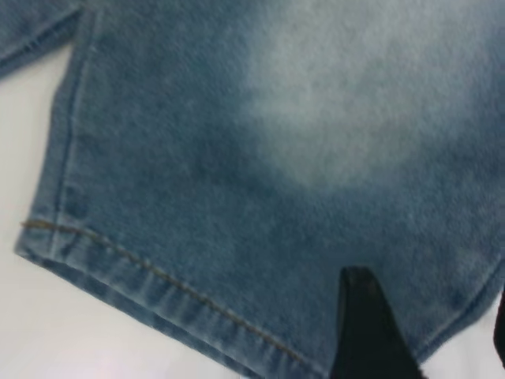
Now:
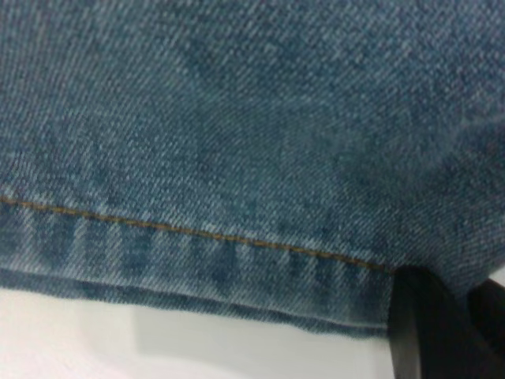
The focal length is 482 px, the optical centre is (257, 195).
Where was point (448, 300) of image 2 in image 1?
on the gripper
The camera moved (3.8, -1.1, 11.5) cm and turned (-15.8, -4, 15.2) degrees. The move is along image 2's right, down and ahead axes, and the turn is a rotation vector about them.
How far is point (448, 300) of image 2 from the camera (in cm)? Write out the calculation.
Same point in image 1: it moves with the camera, so can't triangulate
Estimated depth ≈ 10.5 cm
